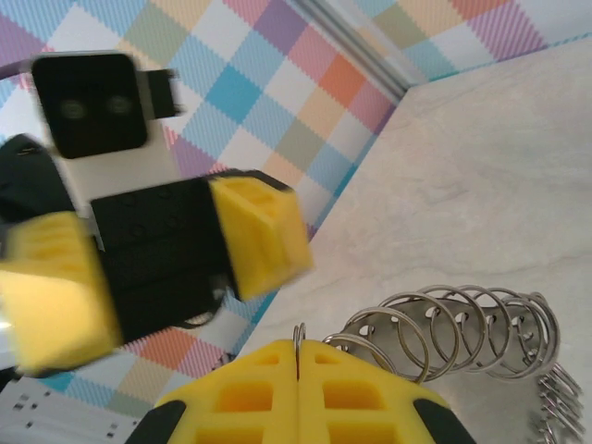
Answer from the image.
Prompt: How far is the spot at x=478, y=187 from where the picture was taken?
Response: Estimated at 18.4 in.

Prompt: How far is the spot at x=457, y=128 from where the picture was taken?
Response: Estimated at 22.5 in.

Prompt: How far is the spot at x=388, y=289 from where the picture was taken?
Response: Estimated at 19.7 in.

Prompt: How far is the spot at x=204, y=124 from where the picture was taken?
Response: Estimated at 28.6 in.

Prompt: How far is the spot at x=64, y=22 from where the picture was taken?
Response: Estimated at 24.7 in.

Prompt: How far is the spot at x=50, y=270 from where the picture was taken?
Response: Estimated at 3.8 in.

